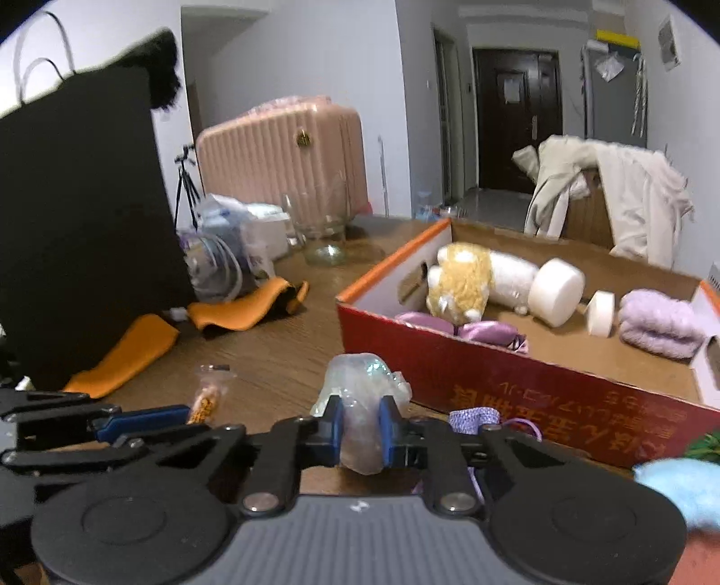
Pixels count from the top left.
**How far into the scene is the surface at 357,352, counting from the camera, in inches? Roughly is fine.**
Its depth is about 10 inches.

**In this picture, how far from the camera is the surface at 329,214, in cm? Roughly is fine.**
Estimated at 49 centimeters.

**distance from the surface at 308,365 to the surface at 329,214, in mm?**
Somewhere around 290 millimeters.

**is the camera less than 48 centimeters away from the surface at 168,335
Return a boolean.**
True

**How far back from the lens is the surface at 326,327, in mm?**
Looks like 337 millimeters.

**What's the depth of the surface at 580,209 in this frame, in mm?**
Roughly 822 millimeters from the viewpoint.

